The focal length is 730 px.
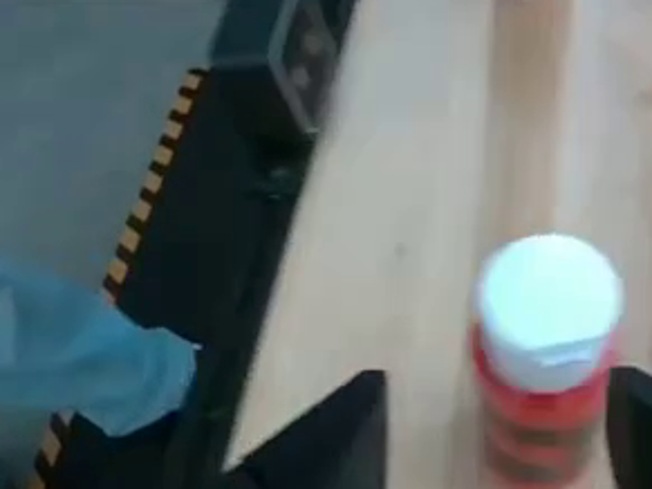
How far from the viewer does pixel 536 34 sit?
307mm

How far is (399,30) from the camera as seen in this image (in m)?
0.325

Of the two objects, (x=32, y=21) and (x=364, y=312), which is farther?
(x=32, y=21)

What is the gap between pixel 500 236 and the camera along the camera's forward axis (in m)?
0.258

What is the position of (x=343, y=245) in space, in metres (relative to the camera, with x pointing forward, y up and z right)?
(0.272, -0.001, 0.008)

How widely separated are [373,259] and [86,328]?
2.695ft

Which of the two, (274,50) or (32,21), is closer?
(274,50)

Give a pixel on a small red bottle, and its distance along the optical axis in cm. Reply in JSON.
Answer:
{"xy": [543, 368], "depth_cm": 13.6}

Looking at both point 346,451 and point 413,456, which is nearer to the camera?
point 346,451

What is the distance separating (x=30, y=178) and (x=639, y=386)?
1.578 metres

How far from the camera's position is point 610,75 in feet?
0.940

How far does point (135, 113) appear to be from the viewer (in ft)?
5.152

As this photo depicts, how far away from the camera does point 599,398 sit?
0.154 meters

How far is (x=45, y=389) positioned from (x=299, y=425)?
1.001 meters

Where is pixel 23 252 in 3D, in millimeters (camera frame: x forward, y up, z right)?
(1440, -17, -546)

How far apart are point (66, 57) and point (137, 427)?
0.938m

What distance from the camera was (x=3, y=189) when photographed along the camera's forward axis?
154.2 cm

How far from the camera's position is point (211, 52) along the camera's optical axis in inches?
10.37
